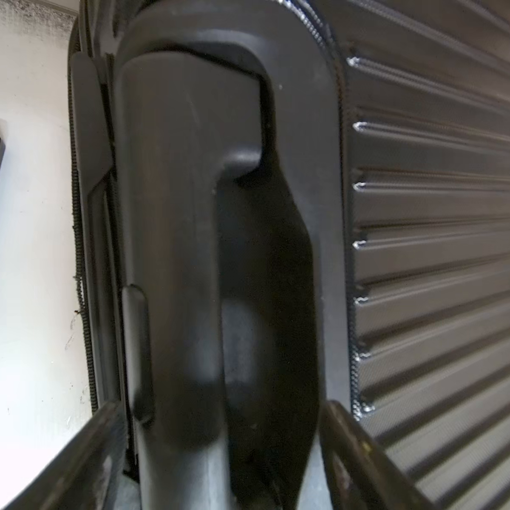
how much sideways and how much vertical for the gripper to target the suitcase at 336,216 Move the gripper 4.0 cm to the right and 5.4 cm up.
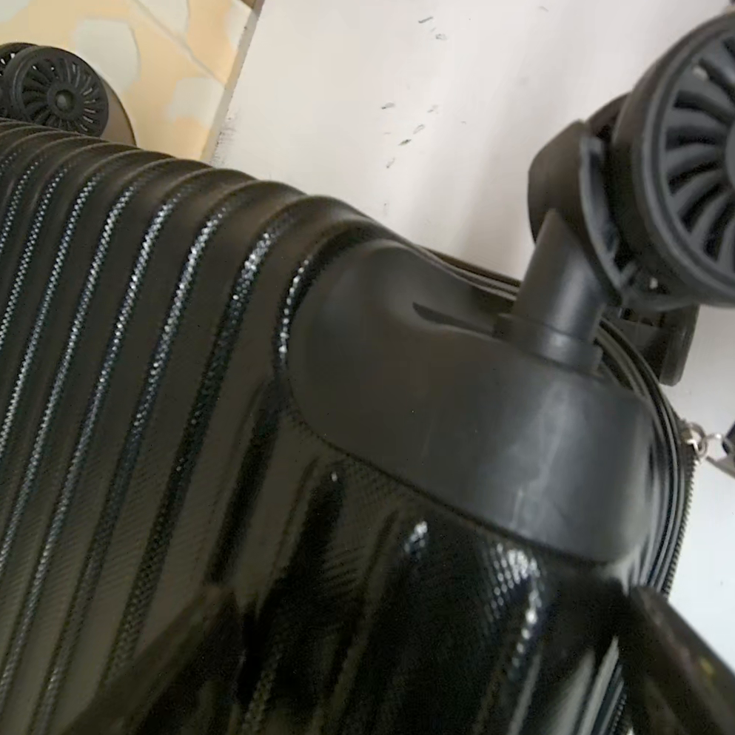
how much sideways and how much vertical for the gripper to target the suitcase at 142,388 Move the gripper 7.1 cm to the left and 2.0 cm up.
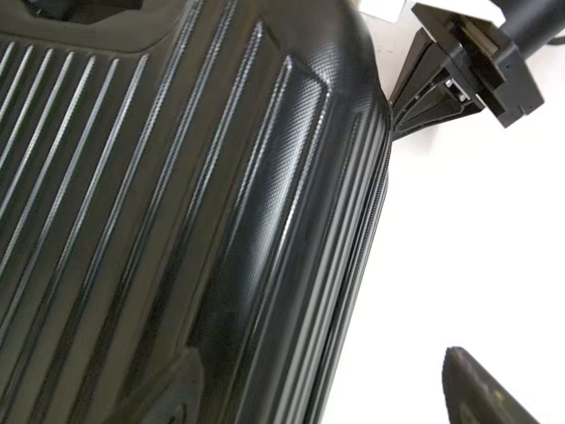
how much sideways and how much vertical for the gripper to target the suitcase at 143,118 Move the gripper 8.8 cm to the left and 5.2 cm up.
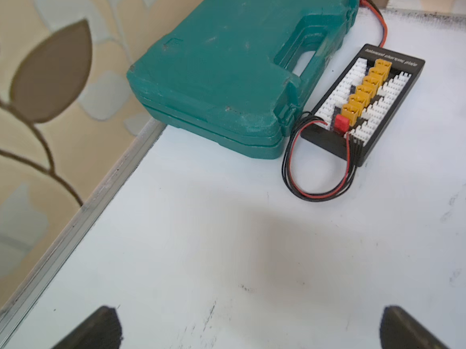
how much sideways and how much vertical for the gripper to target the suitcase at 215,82 Move the gripper 3.3 cm to the left and 4.0 cm up.
